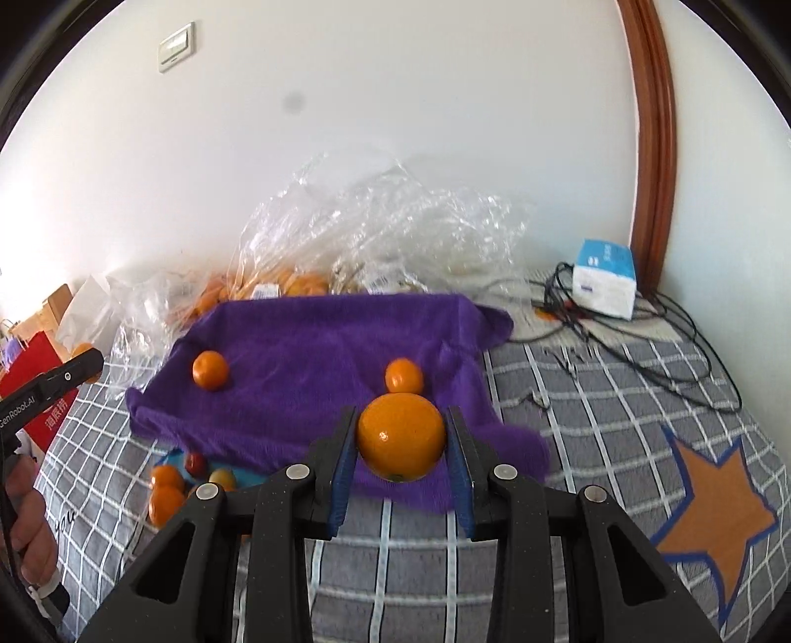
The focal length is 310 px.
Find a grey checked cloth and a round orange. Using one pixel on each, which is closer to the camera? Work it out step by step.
Grey checked cloth: at (593, 396), depth ≈ 23.3 cm
Round orange: at (402, 438), depth ≈ 9.8 cm
Comparison: 9.8 < 23.3
Answer: round orange
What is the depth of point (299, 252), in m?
0.423
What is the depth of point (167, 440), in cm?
22.7
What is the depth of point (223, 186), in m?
0.408
